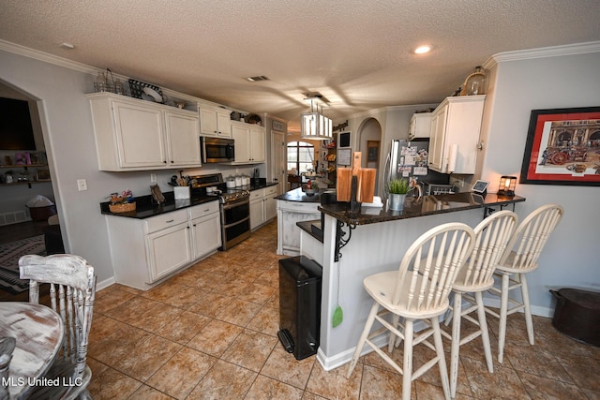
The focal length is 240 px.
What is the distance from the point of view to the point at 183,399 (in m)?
1.49

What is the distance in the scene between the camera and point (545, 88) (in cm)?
208

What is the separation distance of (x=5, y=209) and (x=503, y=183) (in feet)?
26.5

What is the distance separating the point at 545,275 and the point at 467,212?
1.07 m

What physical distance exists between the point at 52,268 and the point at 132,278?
5.60ft

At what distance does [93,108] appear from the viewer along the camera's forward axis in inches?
99.4

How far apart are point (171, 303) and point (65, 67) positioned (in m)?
2.54

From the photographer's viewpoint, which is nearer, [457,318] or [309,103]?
[457,318]

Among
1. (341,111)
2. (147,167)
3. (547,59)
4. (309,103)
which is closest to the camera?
(547,59)

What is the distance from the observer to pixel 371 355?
71.5 inches

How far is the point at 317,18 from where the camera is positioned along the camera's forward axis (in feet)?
5.22

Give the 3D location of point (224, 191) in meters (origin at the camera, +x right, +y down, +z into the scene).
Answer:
(-1.34, -0.15, 4.26)

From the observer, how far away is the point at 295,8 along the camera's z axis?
1.49 m

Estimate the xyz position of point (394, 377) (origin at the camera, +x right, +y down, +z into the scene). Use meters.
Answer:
(0.65, 1.22, 1.65)

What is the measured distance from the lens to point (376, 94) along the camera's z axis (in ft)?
12.0

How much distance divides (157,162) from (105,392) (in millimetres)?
2250

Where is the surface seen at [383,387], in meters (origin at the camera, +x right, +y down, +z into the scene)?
(0.55, 1.23, 1.57)

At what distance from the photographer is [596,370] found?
170cm

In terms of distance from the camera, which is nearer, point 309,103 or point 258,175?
point 309,103

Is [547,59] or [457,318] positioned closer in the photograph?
[457,318]

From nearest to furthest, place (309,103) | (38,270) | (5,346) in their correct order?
1. (5,346)
2. (38,270)
3. (309,103)

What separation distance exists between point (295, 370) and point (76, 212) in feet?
8.71

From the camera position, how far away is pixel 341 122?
6488 mm
